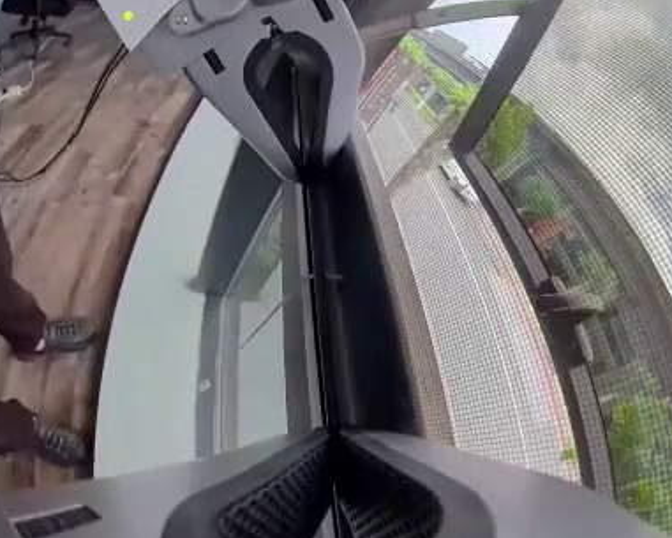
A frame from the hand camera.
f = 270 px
**Question:** Order the spot at (392, 334) and the spot at (124, 140) by distance to the camera: which is closest?
**Answer:** The spot at (392, 334).

**Question:** How far from the camera would you say the bar seen at (337, 281) is (m)?
**Answer:** About 0.137 m.

**Question:** How much distance separates the camera from the spot at (170, 336) (m)?
**Answer:** About 0.837 m.

**Question:** Straight-line distance, the bar seen at (337, 281) to the spot at (99, 187) (m)?
**Answer:** About 1.519 m.

**Question:** Estimate depth: the spot at (140, 164). (Unit: m)
**Answer:** About 1.208 m.

